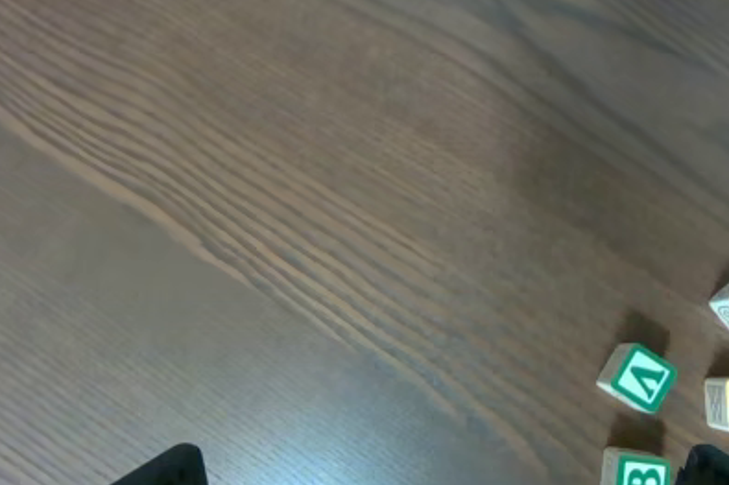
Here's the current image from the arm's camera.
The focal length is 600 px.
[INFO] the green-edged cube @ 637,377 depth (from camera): 35 cm
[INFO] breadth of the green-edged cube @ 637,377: 4 cm
